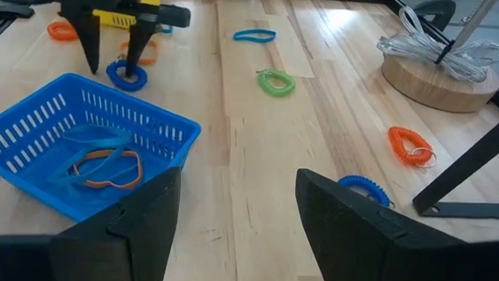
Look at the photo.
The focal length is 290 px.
- The gripper should point straight at the yellow tray at (115, 20). How far must it move in each in-plane direction? (in mm) Format: JSON Positive means right and down.
- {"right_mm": -174, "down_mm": -57}
- How far forward must the end effector still travel before its fingertips draw level with the yellow tray at (115, 20)? (in mm) Format: JSON
- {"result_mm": 396}
- Distance from the jaw tips to the orange coil at (417, 158) along the approach axis? (in mm) Format: JSON
- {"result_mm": 181}
- In image terms, is the blue tray at (17, 144) left of the end effector? Format: JSON
- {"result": true}
